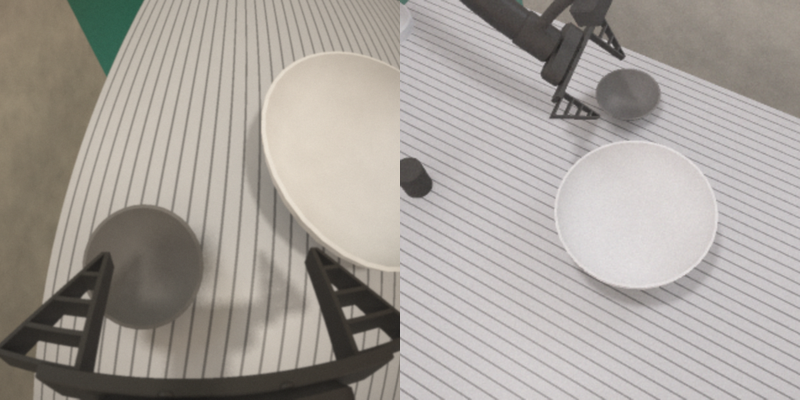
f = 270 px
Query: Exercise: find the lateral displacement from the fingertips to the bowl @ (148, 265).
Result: 4.4cm left
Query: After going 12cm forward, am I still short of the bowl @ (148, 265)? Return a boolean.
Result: false
